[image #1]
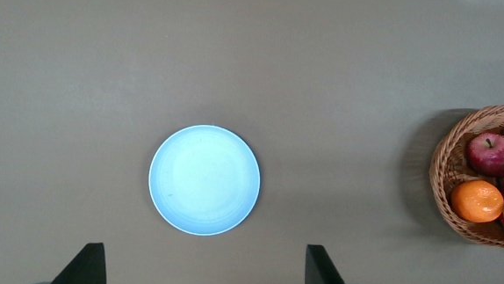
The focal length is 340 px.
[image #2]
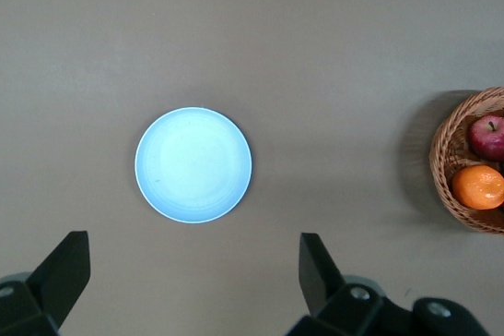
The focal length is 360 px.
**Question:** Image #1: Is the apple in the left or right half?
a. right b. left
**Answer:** a. right

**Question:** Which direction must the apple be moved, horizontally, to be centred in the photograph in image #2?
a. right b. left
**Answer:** b. left

